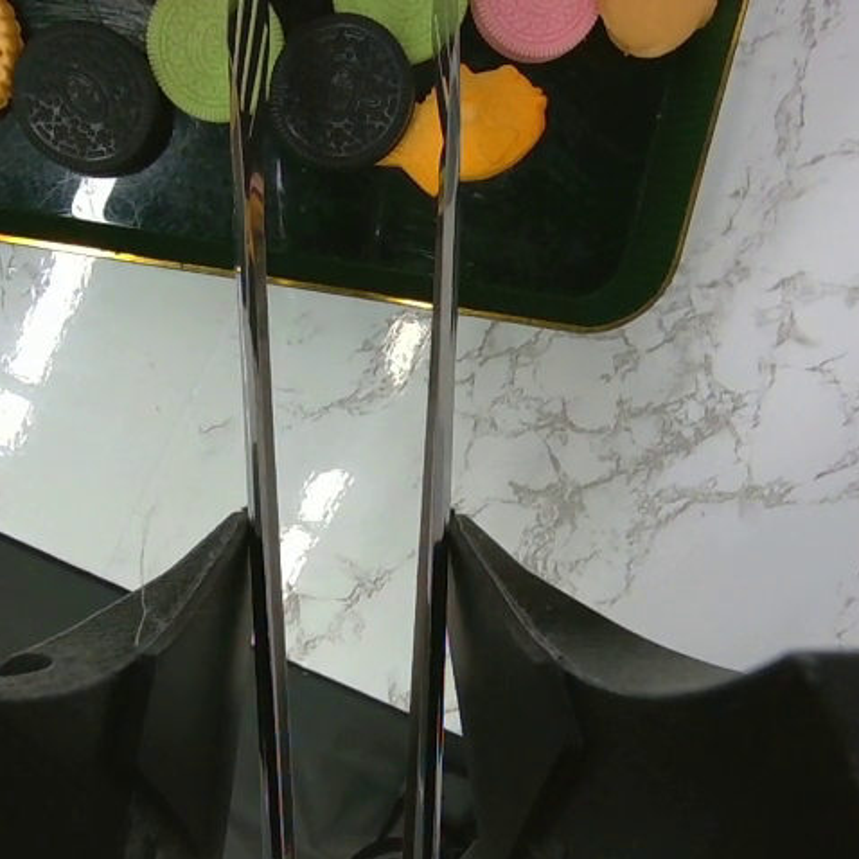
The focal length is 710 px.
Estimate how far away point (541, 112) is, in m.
0.229
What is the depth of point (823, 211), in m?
0.262
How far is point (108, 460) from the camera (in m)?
0.273
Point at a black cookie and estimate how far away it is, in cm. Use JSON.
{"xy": [340, 88], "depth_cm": 22.0}
